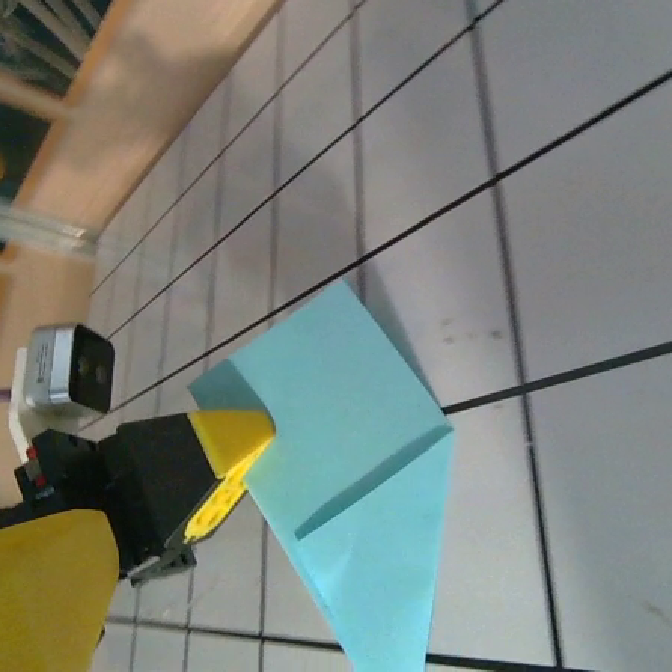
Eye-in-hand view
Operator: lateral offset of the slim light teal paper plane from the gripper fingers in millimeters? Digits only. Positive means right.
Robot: -19
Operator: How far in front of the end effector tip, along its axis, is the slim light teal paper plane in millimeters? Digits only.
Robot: 141
